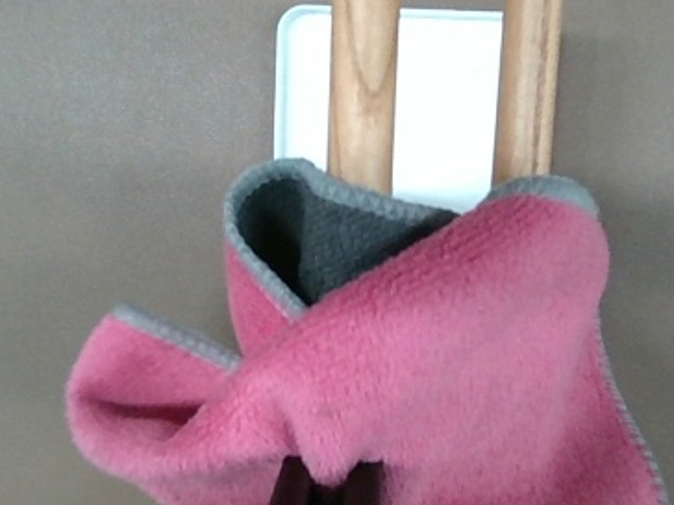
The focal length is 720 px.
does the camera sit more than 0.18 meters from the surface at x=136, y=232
Yes.
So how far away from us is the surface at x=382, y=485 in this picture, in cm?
15.1
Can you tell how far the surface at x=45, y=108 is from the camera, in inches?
11.5
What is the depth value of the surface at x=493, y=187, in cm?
17.2
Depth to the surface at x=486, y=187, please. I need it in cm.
28.1
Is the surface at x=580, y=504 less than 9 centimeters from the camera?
No.
